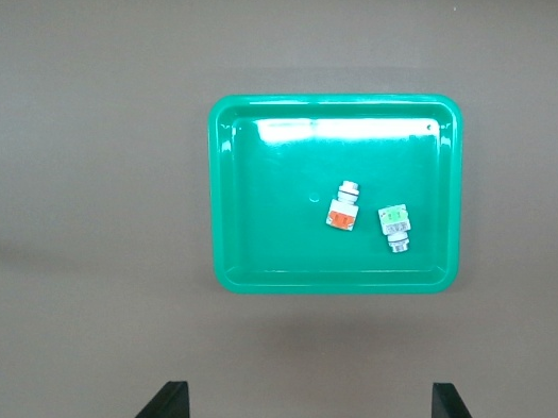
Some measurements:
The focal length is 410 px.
Q: What's the green tray at pixel (284, 151)'s width in cm? No need to be exact.
A: 33
Q: From where this photo was taken, how far away is the green tray at pixel (284, 151) in cm? No need to be exact.
A: 56
